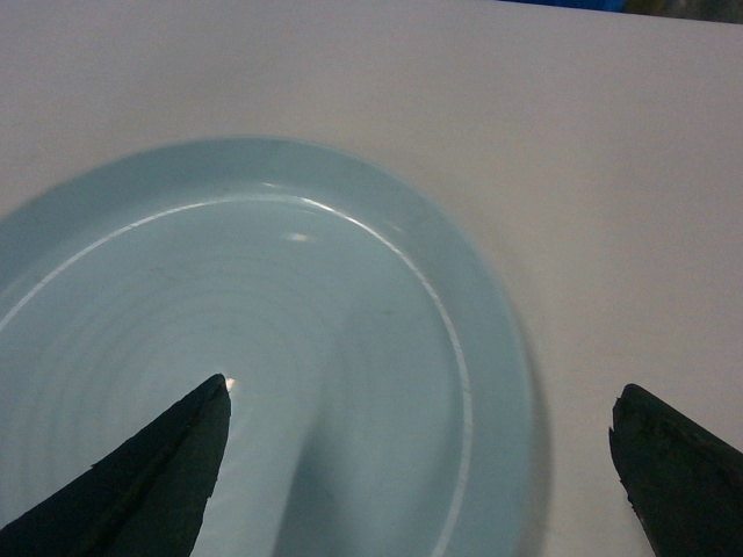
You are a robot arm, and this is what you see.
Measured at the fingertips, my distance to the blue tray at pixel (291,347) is 2.3 in.
